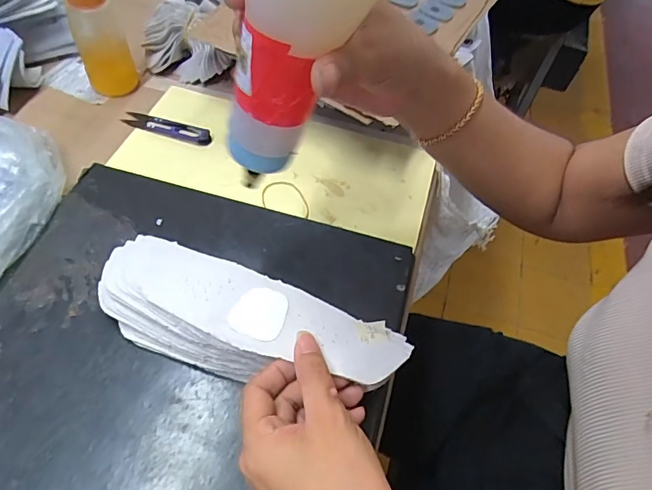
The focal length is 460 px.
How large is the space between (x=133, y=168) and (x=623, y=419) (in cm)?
47.0

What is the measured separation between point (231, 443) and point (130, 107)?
0.38 metres

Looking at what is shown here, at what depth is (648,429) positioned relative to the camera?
0.22 m

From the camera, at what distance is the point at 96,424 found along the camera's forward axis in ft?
0.99

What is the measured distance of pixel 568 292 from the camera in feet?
4.24

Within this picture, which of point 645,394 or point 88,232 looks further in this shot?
point 88,232

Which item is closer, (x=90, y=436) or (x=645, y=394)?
(x=645, y=394)

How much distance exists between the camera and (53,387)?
31.3 centimetres

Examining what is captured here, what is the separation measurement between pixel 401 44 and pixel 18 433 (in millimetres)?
336

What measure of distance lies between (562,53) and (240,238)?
1140 millimetres

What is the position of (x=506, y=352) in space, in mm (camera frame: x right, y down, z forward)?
(212, 126, 541)

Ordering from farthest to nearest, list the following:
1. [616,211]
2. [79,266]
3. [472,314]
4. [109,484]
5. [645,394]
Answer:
[472,314] > [79,266] > [616,211] > [109,484] > [645,394]

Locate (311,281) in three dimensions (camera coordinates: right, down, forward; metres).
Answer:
(-0.012, 0.030, 0.378)

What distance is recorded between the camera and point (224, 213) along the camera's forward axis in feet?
1.32

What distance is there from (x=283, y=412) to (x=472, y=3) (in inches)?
20.89

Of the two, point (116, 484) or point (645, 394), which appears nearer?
point (645, 394)

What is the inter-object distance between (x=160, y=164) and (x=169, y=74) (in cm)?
12.5

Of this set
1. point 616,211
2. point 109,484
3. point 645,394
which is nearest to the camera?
point 645,394

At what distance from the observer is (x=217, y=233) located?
390 mm

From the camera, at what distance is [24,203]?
14.42 inches

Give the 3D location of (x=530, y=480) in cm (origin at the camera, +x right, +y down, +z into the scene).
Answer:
(16.1, 18.5, 36.2)

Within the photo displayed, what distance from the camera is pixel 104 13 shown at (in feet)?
1.49

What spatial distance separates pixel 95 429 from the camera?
299mm
